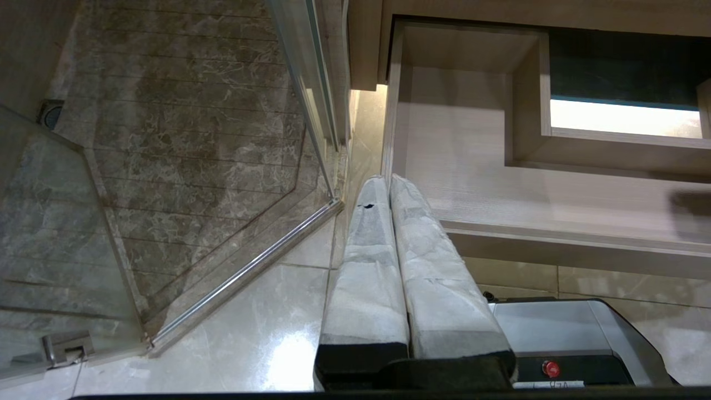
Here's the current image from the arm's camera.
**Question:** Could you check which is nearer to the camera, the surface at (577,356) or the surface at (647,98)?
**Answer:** the surface at (577,356)

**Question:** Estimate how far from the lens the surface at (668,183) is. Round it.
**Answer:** 28 inches

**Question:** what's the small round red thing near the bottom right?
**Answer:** a red button

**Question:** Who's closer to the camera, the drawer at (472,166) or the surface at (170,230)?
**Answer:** the drawer at (472,166)

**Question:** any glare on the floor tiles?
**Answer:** yes, a bright spot at the bottom left of center

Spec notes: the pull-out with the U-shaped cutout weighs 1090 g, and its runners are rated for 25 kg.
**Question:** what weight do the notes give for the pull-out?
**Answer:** 1090 g

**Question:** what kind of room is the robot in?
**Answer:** a bathroom

